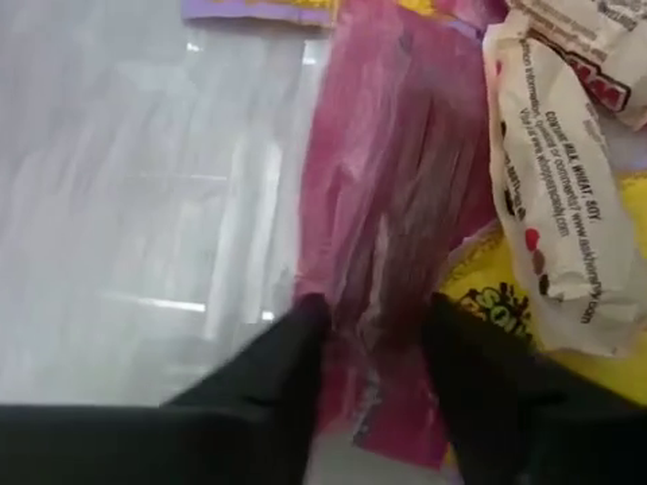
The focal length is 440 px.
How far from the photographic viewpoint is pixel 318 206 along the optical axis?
95 millimetres

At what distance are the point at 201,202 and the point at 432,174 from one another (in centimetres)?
5.3

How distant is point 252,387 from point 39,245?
7.0cm

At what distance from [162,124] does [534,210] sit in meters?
0.084

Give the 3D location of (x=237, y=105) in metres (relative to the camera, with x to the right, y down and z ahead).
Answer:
(-0.021, -0.033, 0.106)

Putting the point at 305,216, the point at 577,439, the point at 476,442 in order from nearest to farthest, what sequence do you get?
1. the point at 577,439
2. the point at 476,442
3. the point at 305,216

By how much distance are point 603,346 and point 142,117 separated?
0.108 m

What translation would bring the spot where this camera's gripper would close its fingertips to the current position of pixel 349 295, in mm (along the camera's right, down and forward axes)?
(-8, -9, -18)

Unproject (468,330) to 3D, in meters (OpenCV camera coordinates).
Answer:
(0.028, 0.017, 0.083)

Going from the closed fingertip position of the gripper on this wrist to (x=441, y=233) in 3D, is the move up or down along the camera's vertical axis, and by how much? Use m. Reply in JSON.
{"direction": "up", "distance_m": 0.022}

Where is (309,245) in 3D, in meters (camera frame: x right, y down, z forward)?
(-0.003, 0.001, 0.096)

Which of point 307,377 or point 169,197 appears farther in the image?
point 169,197

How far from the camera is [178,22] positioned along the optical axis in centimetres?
10.6

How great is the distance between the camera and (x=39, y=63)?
105mm

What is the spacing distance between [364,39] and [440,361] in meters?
0.072

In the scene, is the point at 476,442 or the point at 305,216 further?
the point at 305,216

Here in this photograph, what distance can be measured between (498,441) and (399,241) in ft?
0.134

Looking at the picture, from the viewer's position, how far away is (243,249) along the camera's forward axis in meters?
0.102

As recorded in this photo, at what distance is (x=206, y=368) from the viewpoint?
0.326 feet

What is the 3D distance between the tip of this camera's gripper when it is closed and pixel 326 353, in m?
0.021

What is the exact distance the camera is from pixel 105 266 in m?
0.102

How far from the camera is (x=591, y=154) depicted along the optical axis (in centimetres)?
7.5

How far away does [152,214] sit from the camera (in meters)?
0.103

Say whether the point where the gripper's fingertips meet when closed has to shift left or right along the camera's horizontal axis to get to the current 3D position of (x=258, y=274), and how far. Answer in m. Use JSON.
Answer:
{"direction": "left", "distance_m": 0.028}

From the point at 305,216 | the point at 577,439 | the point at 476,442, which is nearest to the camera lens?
the point at 577,439

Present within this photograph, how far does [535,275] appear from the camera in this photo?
7.5 cm
